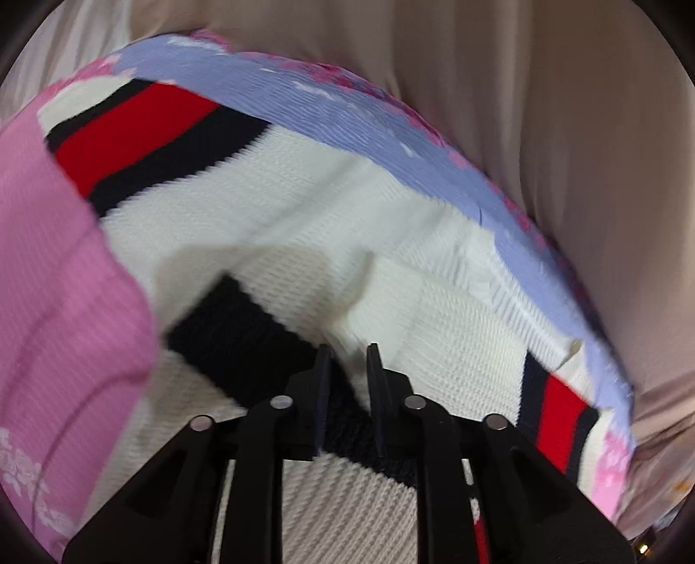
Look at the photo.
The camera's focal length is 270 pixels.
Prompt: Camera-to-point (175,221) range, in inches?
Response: 5.3 inches.

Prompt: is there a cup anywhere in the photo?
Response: no, there isn't one.

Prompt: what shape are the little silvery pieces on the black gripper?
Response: they're small and round, like little discs.

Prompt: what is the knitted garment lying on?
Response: it's lying on a pink and blue patterned cloth.

